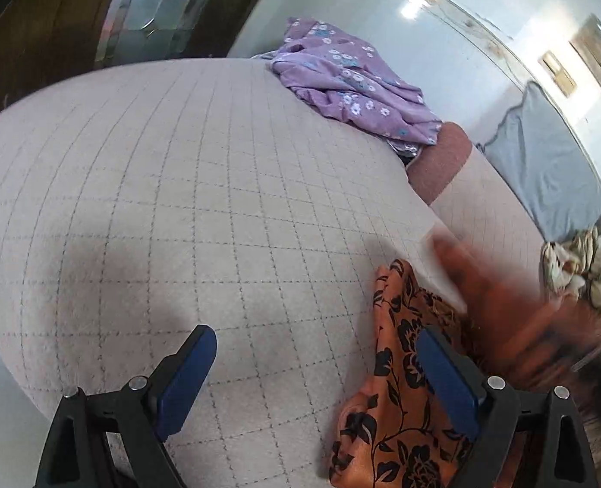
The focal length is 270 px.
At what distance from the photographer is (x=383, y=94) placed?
0.516 m

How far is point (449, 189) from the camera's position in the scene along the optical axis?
577 millimetres

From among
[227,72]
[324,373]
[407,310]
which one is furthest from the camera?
[227,72]

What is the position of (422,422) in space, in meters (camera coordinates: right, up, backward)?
(0.096, -0.144, -0.161)

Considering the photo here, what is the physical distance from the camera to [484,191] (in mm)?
558

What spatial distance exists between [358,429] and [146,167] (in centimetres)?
25.3

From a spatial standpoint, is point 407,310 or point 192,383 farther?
point 407,310

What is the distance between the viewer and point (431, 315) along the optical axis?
9.94 inches

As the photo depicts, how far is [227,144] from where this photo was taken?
0.879ft

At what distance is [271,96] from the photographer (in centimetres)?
43.0

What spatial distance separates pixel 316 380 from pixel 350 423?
38mm

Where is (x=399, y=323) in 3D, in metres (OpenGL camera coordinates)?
(0.085, -0.069, -0.211)

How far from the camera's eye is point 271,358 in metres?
0.156

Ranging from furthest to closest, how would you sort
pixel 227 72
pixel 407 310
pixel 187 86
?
pixel 227 72, pixel 187 86, pixel 407 310

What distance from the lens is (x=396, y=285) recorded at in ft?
0.777

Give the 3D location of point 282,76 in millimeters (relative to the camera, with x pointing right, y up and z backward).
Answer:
(-43, 365, -492)

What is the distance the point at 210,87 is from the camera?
0.333 metres

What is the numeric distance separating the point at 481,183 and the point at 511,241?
7.50 inches

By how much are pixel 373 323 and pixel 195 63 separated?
491 mm

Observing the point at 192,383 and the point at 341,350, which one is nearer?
the point at 192,383

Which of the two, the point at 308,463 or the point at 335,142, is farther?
the point at 335,142

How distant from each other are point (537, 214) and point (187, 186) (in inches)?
37.13

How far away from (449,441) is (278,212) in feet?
0.874
